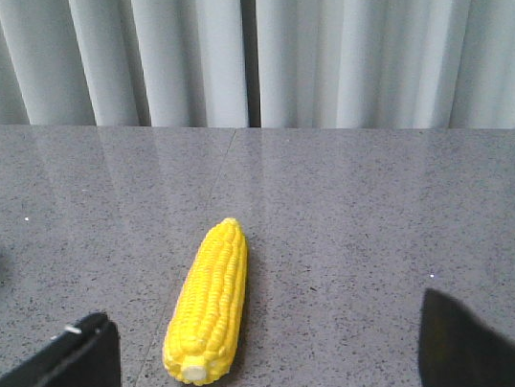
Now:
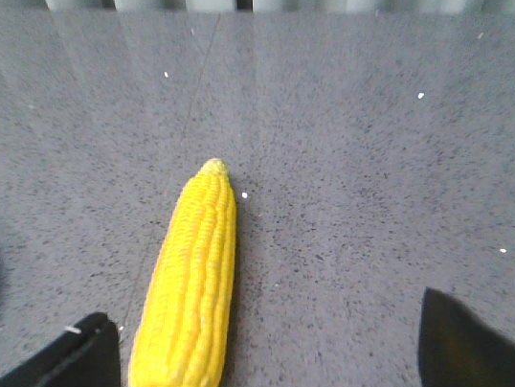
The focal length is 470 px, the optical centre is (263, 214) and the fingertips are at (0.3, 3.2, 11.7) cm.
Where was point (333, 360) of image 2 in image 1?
[324, 356]
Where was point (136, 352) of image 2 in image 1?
[170, 331]
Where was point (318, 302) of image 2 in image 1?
[312, 318]
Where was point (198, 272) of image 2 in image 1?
[218, 280]
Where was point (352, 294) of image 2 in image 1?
[339, 313]
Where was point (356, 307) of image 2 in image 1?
[342, 322]
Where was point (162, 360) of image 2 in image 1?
[191, 331]
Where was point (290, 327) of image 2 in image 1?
[289, 334]
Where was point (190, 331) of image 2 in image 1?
[212, 314]
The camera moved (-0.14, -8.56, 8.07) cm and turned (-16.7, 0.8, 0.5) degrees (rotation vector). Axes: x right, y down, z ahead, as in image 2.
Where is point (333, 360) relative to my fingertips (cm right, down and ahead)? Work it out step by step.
Match in image 1: (324, 356)
Lens distortion: small
Corrected for the turn = (324, 356) rotated by (16.7, -0.8, -0.5) degrees = (315, 214)
Disparity in y = 214 − 360 = -146 px
Pixels from centre = 214 − 214 = 0 px
Depth = (focal length × move down − pixels from centre × move ahead) / disparity = (470 × (-8.56) − 0 × 8.07) / (-146) = (-4023.2 − 0) / (-146) = -4023.2 / (-146) = 27.6 cm
Right of the camera = (x − centre x) × depth / focal length = (333 − 263) × 27.6 / 470 = 4.1 cm
Down from the camera = (y − centre y) × depth / focal length = (360 − 214) × 27.6 / 470 = 8.6 cm
Offset = (right, down, depth) − fingertips = (4.1, 8.6, 27.6) − (0.3, 3.2, 11.7) = (3.8, 5.4, 15.9) cm
Would the fingertips close on that exact spot? no
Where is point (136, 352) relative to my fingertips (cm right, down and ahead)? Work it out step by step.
Match in image 1: (170, 331)
Lens distortion: small
Corrected for the turn = (170, 331) rotated by (16.7, -0.8, -0.5) degrees = (166, 193)
Disparity in y = 193 − 352 = -159 px
Pixels from centre = 193 − 214 = -21 px
Depth = (focal length × move down − pixels from centre × move ahead) / disparity = (470 × (-8.56) − (-21) × 8.07) / (-159) = (-4023.2 − (-169.47)) / (-159) = -3853.73 / (-159) = 24.2 cm
Right of the camera = (x − centre x) × depth / focal length = (136 − 263) × 24.2 / 470 = -6.5 cm
Down from the camera = (y − centre y) × depth / focal length = (352 − 214) × 24.2 / 470 = 7.1 cm
Offset = (right, down, depth) − fingertips = (-6.5, 7.1, 24.2) − (0.3, 3.2, 11.7) = (-6.8, 3.9, 12.5) cm
Would the fingertips close on that exact spot? no
